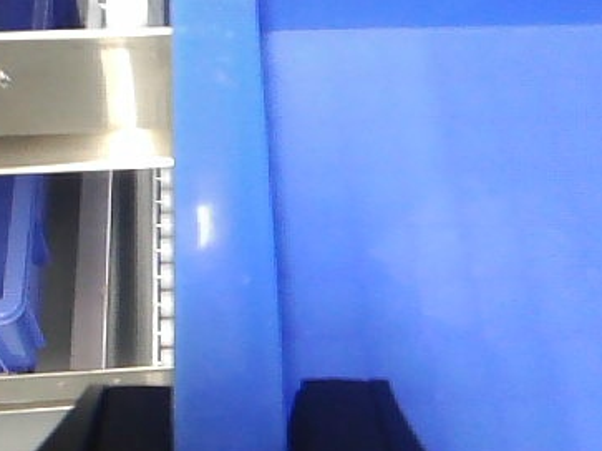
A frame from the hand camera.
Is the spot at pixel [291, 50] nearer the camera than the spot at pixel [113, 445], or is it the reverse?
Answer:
the spot at pixel [113, 445]
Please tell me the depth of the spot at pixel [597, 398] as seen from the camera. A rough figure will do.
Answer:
293 millimeters
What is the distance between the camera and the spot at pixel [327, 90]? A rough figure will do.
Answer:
327 millimeters
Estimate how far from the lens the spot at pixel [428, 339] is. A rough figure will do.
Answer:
285 millimeters
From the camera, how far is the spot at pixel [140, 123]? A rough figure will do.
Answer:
424 millimeters
